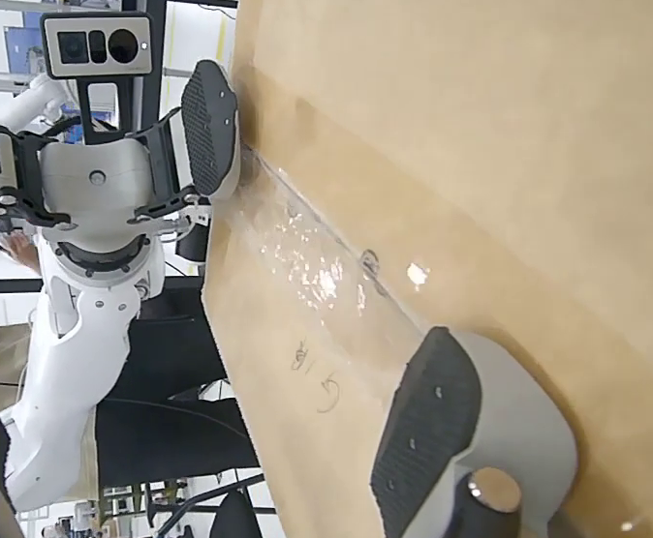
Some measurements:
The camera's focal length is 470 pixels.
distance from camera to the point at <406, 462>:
9 centimetres
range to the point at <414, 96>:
13 centimetres
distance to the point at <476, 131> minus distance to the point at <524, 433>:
3 centimetres
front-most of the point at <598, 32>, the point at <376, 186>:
the point at <598, 32>
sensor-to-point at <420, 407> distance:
10 centimetres
